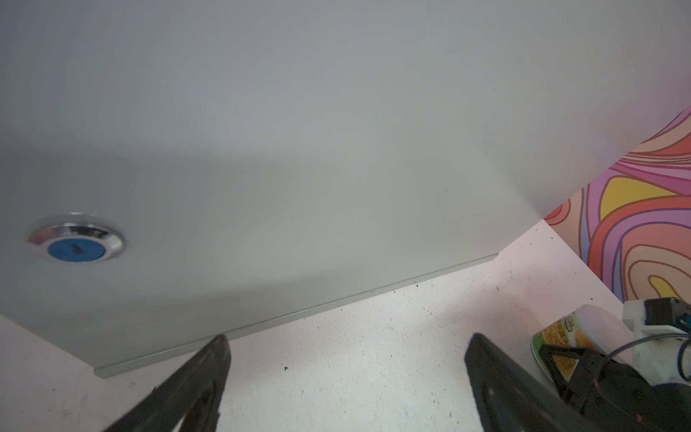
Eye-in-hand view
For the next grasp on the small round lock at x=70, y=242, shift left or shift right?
left
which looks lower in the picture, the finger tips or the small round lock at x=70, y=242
the finger tips
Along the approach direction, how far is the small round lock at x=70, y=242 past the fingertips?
1.8 centimetres
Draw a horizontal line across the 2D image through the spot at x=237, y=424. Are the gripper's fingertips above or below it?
above
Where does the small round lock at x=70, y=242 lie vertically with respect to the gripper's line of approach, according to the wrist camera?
3.6 centimetres up
